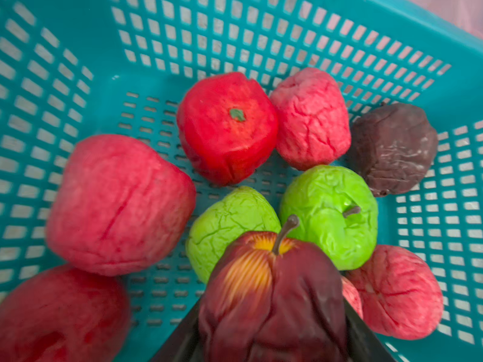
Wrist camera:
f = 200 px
Q: Would a small pan to the left move the green apple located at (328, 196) closer to the edge of the picture?
A: yes
Q: Is there more horizontal room between the green apple and the right edge of the photo than between it and the left edge?
A: no
